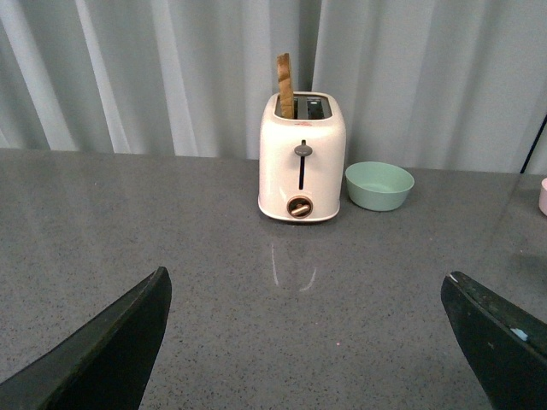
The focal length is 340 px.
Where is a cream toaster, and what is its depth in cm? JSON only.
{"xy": [302, 149], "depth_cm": 46.0}
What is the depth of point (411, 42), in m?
0.608
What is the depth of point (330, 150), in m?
0.478
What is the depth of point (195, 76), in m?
0.680
